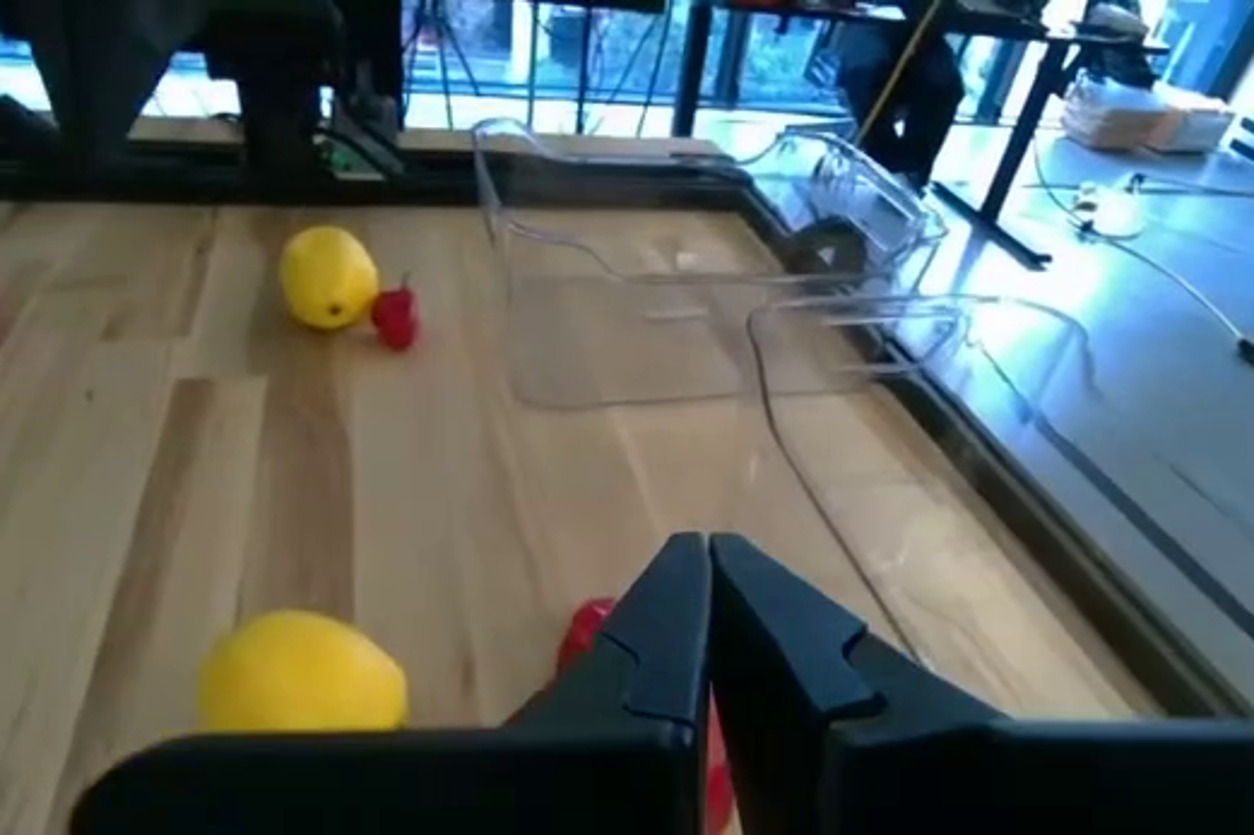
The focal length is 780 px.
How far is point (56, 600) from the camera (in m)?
0.295
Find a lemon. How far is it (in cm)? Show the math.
Pixel: (297, 674)
Edge pixels: (203, 671), (403, 671)
Apparent size = 403 - 203 = 200 px
Physical size ≈ 6.0 cm
Depth = focal length · physical size / apparent size = 780 · 6.0 / 200 = 23.4 cm
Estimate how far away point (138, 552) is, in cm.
31.8
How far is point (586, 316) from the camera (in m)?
0.513
